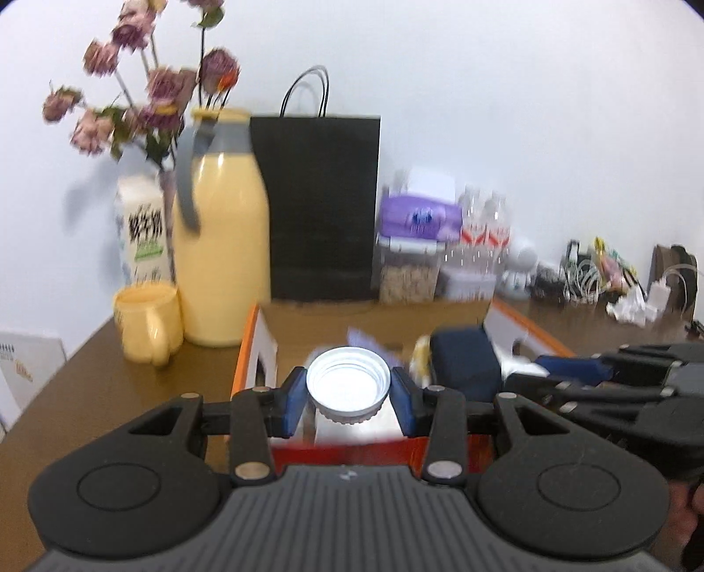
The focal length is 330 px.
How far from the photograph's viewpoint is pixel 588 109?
23.75 inches

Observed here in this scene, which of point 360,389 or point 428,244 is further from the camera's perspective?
point 428,244

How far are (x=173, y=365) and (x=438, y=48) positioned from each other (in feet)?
2.48

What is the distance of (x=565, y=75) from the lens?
1.859ft

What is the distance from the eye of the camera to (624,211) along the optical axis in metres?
0.71

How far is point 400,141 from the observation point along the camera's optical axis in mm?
603

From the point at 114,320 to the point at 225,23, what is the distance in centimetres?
61.5

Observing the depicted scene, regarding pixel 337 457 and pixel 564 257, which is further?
pixel 564 257

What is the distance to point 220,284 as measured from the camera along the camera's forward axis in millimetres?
398

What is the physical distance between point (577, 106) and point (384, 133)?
0.55 m

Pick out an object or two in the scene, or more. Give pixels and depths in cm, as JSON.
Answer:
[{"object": "yellow mug", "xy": [147, 322], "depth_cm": 33.2}, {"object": "yellow thermos", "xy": [219, 260], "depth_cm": 38.8}, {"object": "black paper bag", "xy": [323, 207], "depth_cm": 52.6}, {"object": "wide white lid", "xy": [347, 386], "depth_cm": 14.5}, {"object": "purple packet", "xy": [418, 217], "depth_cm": 52.0}]

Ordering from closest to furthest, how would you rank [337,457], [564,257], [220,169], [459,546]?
[459,546] < [337,457] < [220,169] < [564,257]

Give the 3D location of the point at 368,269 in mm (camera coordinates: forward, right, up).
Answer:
(565, 30, 43)

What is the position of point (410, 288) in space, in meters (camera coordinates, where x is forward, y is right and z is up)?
(0.566, 0.105, 0.010)

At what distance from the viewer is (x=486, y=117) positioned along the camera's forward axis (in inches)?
23.60

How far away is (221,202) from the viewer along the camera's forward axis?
1.198 feet

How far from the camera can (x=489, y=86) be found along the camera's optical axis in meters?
0.57

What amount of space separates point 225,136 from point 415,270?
1.211 ft
